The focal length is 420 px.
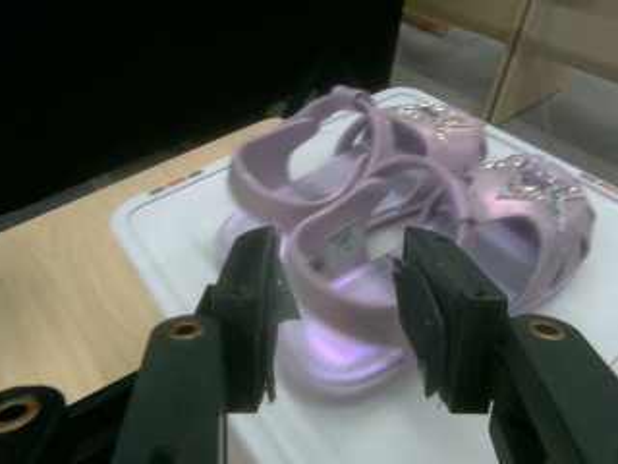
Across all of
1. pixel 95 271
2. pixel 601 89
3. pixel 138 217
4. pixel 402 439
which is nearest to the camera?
pixel 402 439

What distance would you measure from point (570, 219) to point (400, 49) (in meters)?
2.238

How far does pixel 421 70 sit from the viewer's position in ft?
6.625

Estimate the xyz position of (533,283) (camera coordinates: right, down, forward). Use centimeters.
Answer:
(10.3, 2.3, 19.3)

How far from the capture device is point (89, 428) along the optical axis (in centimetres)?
6.1

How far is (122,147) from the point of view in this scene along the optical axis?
4.331 ft

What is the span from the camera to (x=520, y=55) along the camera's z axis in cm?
152.6

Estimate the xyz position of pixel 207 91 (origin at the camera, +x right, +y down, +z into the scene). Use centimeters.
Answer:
(-33.6, -46.4, 138.0)

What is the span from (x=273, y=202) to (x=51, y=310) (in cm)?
33.7

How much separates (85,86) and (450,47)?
1.820m

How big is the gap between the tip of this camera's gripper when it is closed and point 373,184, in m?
0.070

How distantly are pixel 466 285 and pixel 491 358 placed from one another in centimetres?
1.3

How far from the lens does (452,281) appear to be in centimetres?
7.8

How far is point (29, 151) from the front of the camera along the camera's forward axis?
3.766 feet

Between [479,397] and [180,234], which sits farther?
[180,234]

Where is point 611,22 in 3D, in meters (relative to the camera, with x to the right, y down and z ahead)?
(0.883, -0.613, 1.237)

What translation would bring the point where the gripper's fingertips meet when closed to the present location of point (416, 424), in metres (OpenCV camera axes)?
(0.037, 0.072, 0.058)

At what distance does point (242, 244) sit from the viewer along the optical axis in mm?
93

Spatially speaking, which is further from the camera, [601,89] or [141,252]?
[601,89]

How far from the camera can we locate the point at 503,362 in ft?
0.236

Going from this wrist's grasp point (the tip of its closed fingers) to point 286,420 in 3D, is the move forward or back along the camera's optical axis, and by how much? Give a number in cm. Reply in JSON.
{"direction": "forward", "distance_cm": 5.5}

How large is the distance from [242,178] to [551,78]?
2.003 metres

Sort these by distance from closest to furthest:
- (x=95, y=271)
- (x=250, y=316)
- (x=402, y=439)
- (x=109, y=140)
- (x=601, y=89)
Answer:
1. (x=250, y=316)
2. (x=402, y=439)
3. (x=95, y=271)
4. (x=109, y=140)
5. (x=601, y=89)

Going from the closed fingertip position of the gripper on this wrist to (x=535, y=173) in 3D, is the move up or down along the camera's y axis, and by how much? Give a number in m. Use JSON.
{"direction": "up", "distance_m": 0.035}

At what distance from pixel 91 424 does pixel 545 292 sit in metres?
0.200

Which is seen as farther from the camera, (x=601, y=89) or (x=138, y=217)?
(x=601, y=89)

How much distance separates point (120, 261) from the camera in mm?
440
